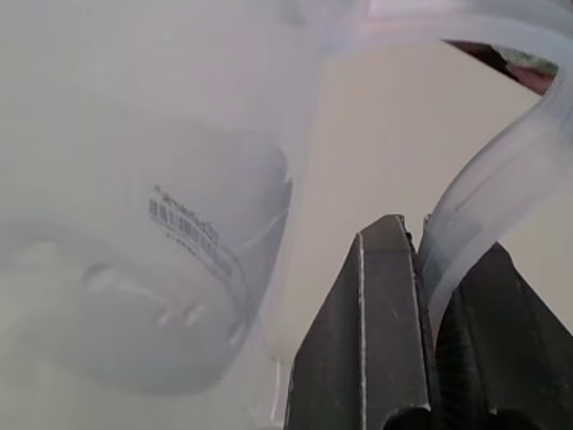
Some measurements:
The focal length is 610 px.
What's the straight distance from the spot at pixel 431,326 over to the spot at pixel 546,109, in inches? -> 1.2 inches
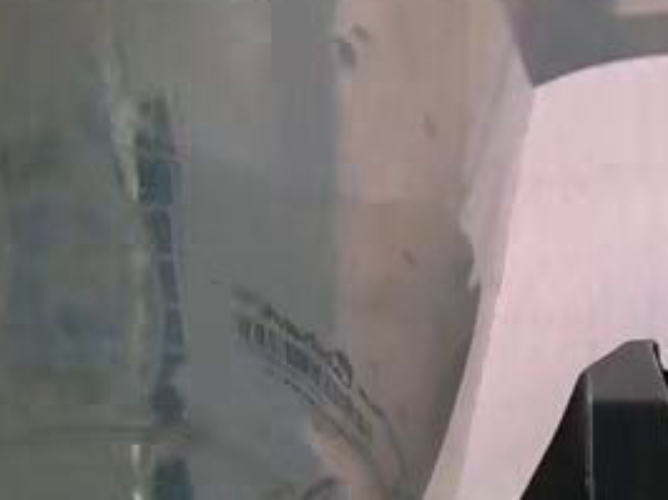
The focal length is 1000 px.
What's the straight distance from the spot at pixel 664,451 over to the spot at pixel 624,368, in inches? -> 0.4 inches
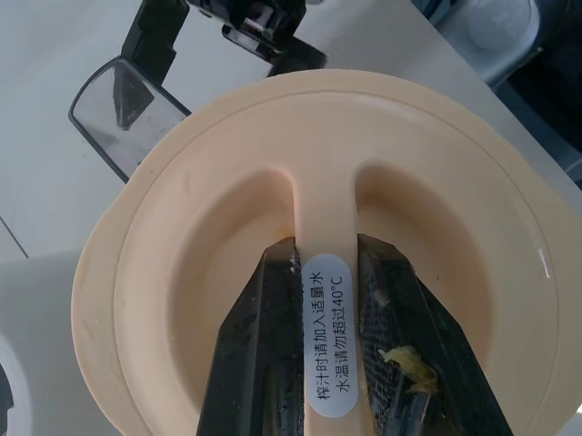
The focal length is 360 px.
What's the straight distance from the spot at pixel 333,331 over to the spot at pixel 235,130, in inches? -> 2.3 inches
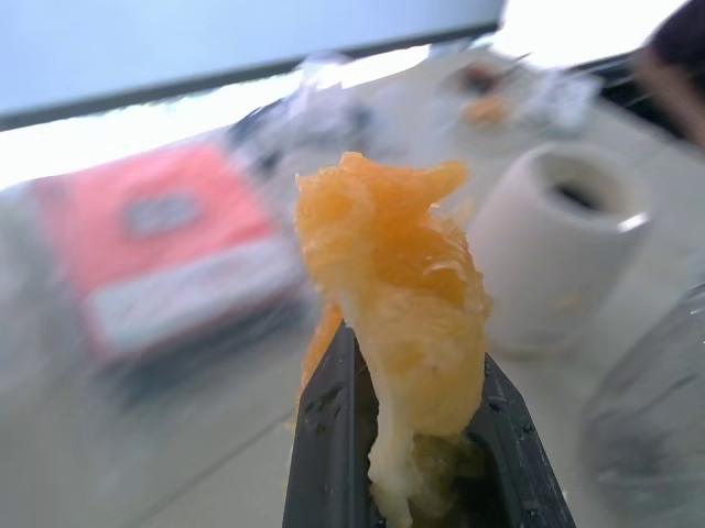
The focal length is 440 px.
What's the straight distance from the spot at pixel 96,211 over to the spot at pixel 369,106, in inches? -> 13.9 inches
